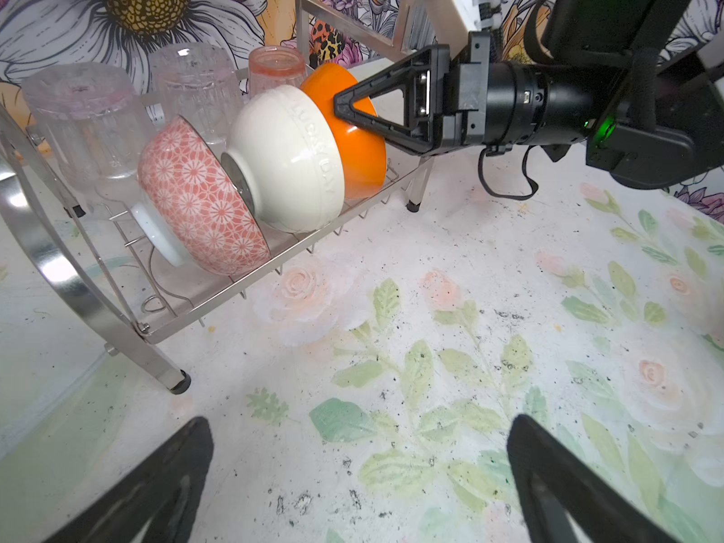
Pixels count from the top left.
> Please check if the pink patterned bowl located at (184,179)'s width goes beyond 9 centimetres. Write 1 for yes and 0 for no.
0
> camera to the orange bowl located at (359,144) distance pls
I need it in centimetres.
Approximately 25.1 centimetres
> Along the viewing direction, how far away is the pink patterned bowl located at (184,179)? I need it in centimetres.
Approximately 18.0 centimetres
